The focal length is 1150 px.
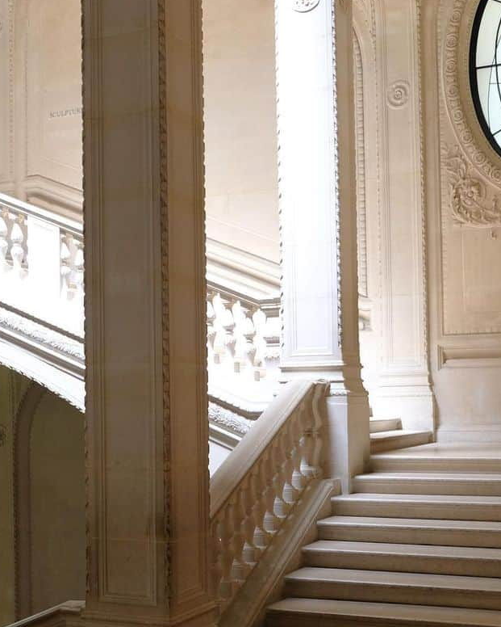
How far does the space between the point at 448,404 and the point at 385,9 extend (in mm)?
4078

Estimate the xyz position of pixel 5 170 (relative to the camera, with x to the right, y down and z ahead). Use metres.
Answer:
(-3.09, -1.81, 14.29)

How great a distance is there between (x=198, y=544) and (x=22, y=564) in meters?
9.78

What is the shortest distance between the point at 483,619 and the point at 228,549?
1.44 meters

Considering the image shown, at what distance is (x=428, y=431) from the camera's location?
36.3 ft

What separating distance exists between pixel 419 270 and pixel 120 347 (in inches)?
259

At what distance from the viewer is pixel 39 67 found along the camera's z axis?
1435 cm

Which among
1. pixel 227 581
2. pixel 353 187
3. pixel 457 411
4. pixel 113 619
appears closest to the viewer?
pixel 113 619

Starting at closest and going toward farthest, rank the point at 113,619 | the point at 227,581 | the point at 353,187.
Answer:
the point at 113,619
the point at 227,581
the point at 353,187

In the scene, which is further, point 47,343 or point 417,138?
point 417,138

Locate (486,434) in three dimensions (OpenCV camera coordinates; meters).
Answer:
(2.26, 1.16, 11.20)

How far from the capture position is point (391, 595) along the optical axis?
6.74m

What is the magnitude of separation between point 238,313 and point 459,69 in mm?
4164

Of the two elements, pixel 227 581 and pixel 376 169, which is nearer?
pixel 227 581

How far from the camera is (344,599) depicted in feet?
22.5

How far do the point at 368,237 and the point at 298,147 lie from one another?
393 centimetres

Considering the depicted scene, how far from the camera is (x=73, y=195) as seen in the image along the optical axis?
13989mm

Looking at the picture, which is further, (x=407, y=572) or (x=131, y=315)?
(x=407, y=572)

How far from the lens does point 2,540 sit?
14920mm

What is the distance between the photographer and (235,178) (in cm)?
1326

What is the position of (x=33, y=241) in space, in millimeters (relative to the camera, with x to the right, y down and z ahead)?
(-1925, -633, 10081)

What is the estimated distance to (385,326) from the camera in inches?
461

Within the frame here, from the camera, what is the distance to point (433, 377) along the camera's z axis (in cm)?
1154
